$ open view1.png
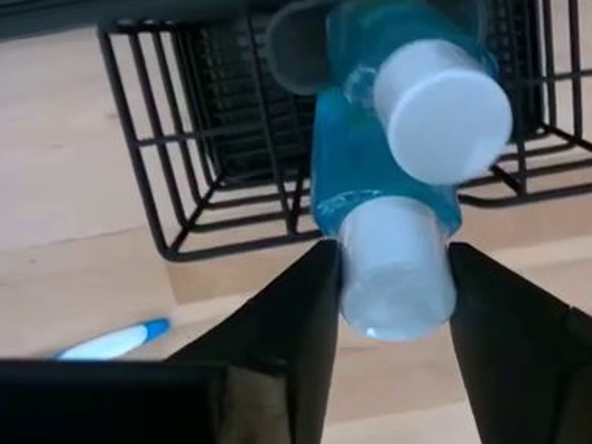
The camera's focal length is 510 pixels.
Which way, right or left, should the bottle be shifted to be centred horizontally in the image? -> left
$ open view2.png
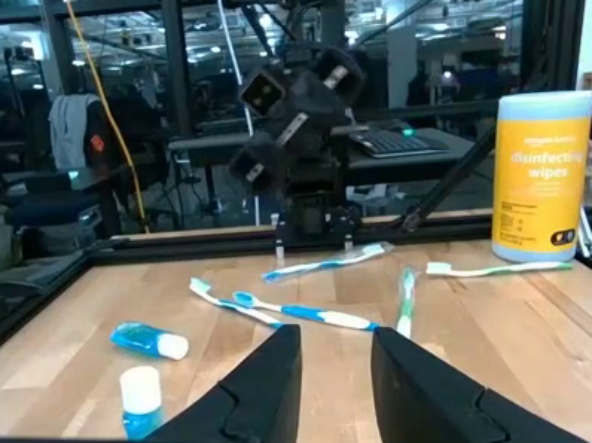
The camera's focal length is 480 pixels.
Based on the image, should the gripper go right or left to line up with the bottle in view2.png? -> left
